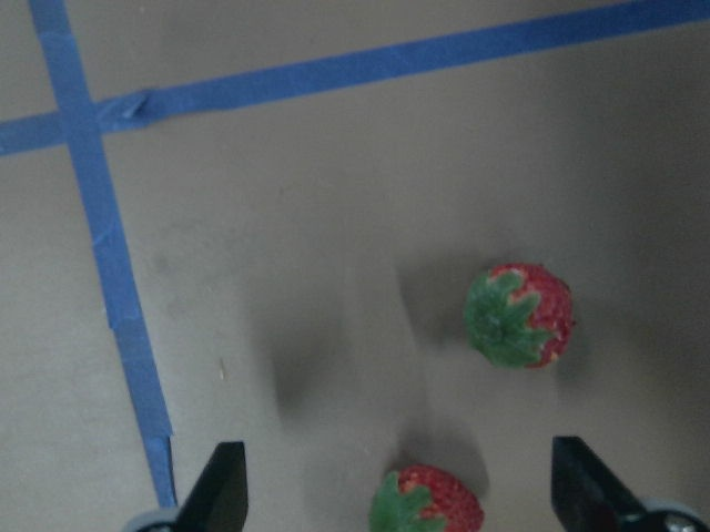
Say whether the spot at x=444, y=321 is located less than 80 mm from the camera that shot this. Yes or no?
no
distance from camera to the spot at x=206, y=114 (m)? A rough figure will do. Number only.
0.16
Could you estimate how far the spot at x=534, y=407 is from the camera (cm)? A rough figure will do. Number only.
18
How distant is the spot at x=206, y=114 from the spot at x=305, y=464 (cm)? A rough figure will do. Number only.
12
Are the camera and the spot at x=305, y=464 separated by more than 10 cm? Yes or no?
yes
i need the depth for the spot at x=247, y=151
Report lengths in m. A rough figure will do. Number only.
0.16
